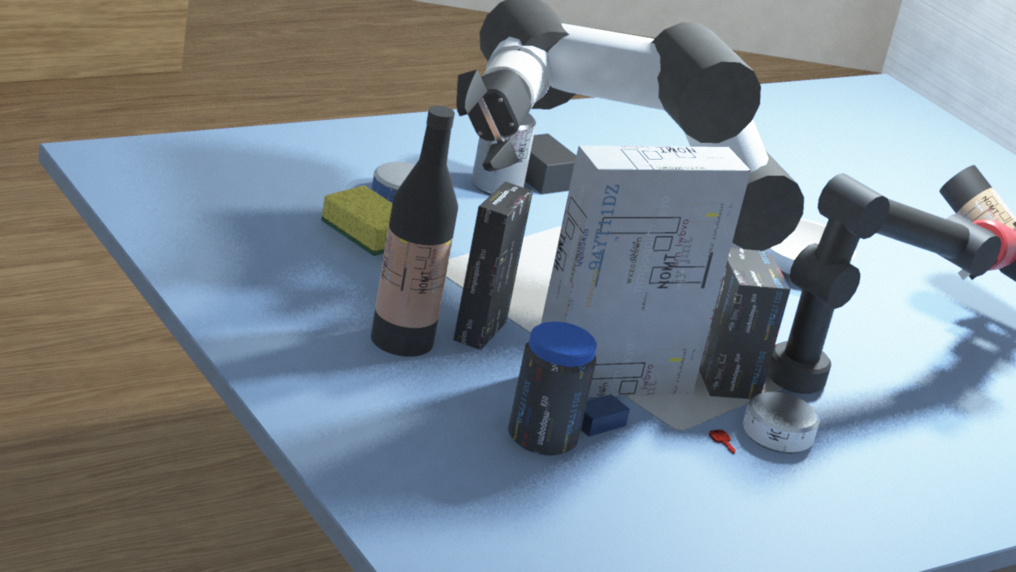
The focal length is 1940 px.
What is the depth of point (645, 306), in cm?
223.1
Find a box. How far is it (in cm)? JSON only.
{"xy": [744, 325], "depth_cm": 228.0}
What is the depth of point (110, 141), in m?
2.645
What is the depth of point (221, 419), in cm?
334.3
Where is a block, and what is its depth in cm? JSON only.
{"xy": [604, 415], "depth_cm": 219.8}
